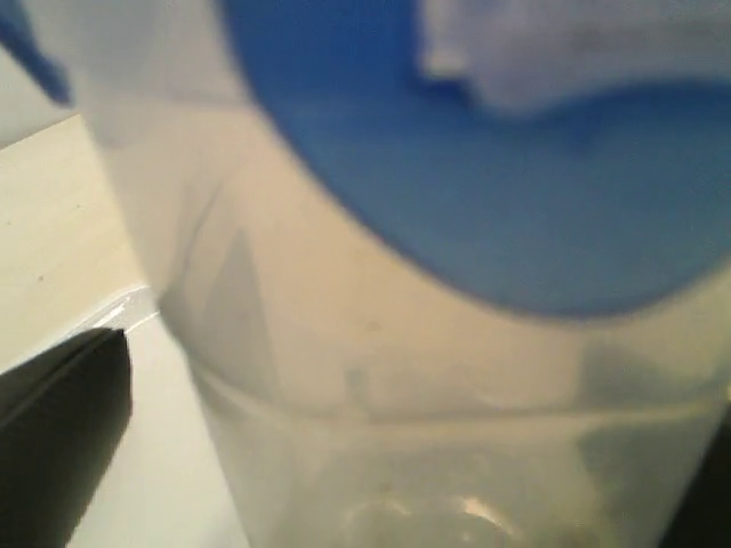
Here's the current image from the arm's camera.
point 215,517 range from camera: 17.5 centimetres
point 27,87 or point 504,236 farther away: Point 27,87
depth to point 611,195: 26.7 centimetres
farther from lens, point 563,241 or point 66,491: Point 563,241
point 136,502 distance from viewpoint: 18.2 centimetres
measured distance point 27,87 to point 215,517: 40.6 centimetres
